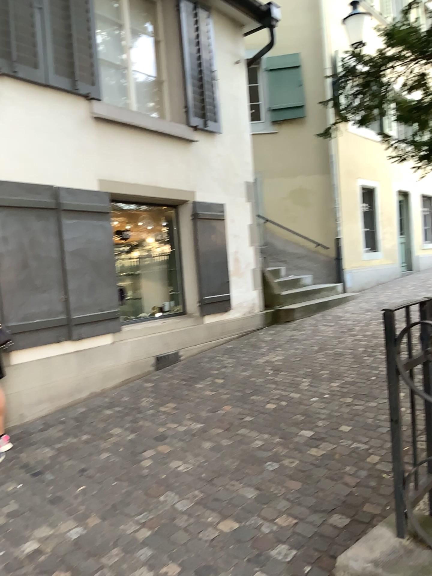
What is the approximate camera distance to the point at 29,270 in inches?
165

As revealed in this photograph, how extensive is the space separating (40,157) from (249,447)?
312cm

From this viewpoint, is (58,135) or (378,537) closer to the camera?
(378,537)

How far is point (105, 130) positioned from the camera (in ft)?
16.2

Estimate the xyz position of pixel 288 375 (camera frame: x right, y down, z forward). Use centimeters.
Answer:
(69, 87, 468)

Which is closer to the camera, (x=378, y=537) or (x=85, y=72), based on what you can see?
(x=378, y=537)

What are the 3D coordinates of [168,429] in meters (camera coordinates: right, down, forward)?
(-0.37, 1.10, 3.69)

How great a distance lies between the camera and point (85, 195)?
4.68 m

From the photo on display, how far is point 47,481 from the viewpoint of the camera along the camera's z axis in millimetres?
3049

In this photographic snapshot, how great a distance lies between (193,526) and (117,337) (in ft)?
9.10

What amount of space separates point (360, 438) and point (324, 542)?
1.14m

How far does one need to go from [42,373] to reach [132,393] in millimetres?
850

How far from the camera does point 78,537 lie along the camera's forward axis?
2428 millimetres

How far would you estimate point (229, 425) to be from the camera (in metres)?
3.66

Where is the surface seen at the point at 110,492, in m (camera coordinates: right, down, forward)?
(-0.63, 1.22, 2.83)

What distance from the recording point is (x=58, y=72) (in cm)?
450

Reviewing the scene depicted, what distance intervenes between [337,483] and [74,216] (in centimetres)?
330

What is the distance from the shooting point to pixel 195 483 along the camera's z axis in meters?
2.86

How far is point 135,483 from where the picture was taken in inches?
115

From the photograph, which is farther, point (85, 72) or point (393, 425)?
point (85, 72)

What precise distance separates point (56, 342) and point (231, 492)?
7.82 feet
